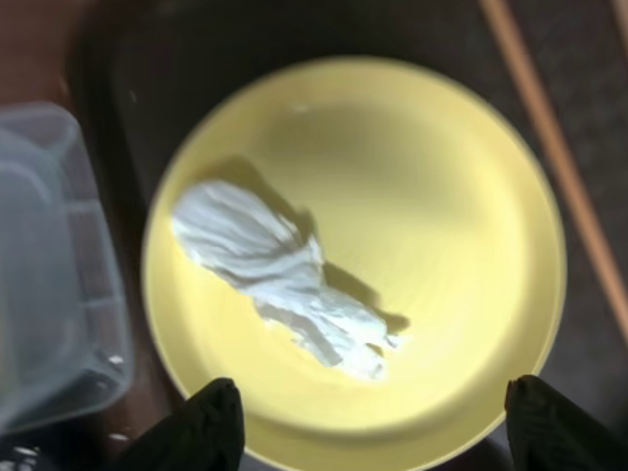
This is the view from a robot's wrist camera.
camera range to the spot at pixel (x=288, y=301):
8.2 inches.
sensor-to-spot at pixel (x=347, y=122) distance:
9.1 inches.
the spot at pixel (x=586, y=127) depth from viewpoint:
9.2 inches.
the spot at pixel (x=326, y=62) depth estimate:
8.6 inches.
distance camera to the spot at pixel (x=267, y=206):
8.4 inches.
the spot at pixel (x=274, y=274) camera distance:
8.2 inches.
